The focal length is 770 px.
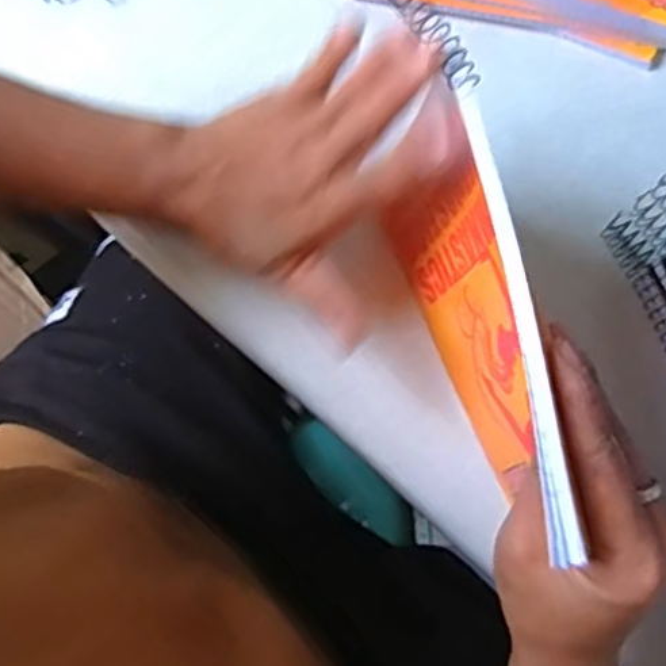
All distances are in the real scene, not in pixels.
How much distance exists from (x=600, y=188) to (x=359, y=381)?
17.0 centimetres

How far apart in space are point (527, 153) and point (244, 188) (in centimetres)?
16.9

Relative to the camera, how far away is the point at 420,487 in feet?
1.30

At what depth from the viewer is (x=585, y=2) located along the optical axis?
0.40 metres

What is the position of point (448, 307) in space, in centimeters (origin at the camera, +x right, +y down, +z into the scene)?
(5.8, -1.4, 38.2)

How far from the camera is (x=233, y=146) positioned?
346mm

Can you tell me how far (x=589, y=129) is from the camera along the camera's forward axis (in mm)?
419

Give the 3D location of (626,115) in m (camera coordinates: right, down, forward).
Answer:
(0.171, -0.126, 0.418)

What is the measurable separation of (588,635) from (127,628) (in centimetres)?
16.5

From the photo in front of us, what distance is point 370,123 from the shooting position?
0.31 m

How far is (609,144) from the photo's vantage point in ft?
1.36

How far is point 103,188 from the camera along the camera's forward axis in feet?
1.13

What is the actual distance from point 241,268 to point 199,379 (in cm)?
21.0

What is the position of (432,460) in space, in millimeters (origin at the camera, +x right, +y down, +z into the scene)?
(51, 61, 394)

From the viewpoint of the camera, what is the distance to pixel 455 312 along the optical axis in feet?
1.24

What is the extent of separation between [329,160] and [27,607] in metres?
0.20

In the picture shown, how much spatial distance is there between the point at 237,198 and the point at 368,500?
341 mm

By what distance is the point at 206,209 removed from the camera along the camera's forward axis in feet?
1.15
